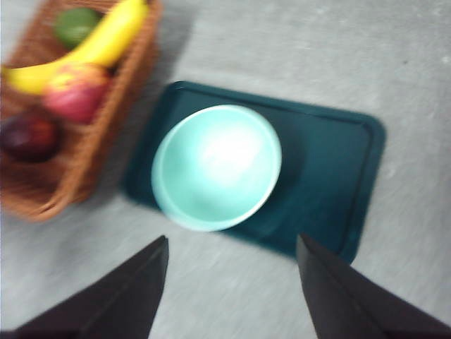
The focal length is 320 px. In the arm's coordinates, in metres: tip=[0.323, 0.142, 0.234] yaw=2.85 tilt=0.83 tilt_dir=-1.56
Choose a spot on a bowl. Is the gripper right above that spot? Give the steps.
Bowl: pixel (215, 167)
Where the gripper would land: (295, 283)
Offset right in the image ≈ -0.078 m
Offset up in the image ≈ 0.122 m
Image right, in the arm's axes = (cos(yaw), sin(yaw)) = (cos(2.85), sin(2.85)) = (-0.958, 0.287)
Image up, in the arm's axes = (-sin(yaw), cos(yaw)) = (-0.287, -0.958)
Move = offset right × image right + offset up × image up = -0.078 × (-0.958, 0.287) + 0.122 × (-0.287, -0.958) = (0.040, -0.139) m
New position = tip + move = (0.323, 0.142) + (0.040, -0.139) = (0.363, 0.003) m
Distance to move = √(0.040² + (-0.139)²) = 0.145 m
Lined up (within 0.02 m)? 0.145 ≥ 0.02, so no
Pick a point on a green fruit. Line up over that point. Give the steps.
Green fruit: pixel (76, 22)
Where the gripper would land: (295, 283)
Offset right in the image ≈ -0.251 m
Offset up in the image ≈ 0.319 m
Image right, in the arm's axes = (cos(yaw), sin(yaw)) = (cos(2.85), sin(2.85)) = (-0.958, 0.287)
Image up, in the arm's axes = (-sin(yaw), cos(yaw)) = (-0.287, -0.958)
Move = offset right × image right + offset up × image up = -0.251 × (-0.958, 0.287) + 0.319 × (-0.287, -0.958) = (0.149, -0.378) m
New position = tip + move = (0.323, 0.142) + (0.149, -0.378) = (0.472, -0.236) m
Distance to move = √(0.149² + (-0.378)²) = 0.406 m
Lined up before the move (within 0.02 m)? 0.406 ≥ 0.02, so no
